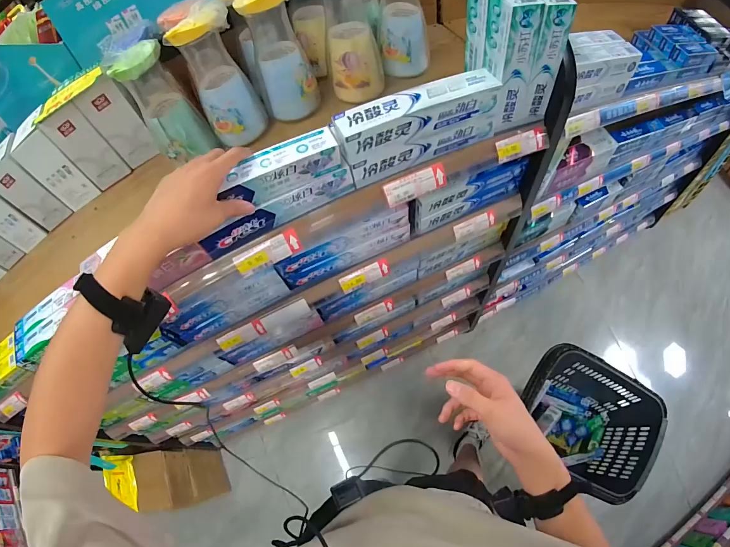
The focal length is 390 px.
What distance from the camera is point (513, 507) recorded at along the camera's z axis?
39.6 centimetres

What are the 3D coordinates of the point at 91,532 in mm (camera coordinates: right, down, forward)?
(-220, 197, 197)

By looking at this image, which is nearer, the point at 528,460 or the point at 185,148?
the point at 528,460

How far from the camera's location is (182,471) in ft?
3.83

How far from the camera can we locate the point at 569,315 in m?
1.58

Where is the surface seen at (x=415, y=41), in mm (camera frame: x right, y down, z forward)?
(77, -378, 547)

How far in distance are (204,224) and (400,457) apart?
4.148 ft

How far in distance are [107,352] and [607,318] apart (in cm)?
187.5

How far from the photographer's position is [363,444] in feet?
4.75

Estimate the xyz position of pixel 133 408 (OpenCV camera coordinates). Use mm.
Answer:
(-571, 316, 788)

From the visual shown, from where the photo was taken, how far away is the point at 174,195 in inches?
14.06

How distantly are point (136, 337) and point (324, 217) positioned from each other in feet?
1.00

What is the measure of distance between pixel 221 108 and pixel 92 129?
0.774 feet

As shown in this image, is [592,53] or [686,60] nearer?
[592,53]

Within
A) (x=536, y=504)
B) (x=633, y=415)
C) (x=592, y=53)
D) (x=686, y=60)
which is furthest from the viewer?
(x=633, y=415)

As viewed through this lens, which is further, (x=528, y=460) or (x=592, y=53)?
(x=592, y=53)

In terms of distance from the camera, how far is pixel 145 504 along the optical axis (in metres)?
0.98

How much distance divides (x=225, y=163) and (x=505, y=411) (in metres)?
0.42

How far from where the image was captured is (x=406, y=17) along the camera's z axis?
0.53 m

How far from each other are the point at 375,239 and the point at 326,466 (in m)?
1.30

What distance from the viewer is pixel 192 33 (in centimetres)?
38.0

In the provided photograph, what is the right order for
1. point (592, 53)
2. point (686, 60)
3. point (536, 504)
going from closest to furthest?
point (536, 504) < point (592, 53) < point (686, 60)

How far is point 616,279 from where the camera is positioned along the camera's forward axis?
63.57 inches
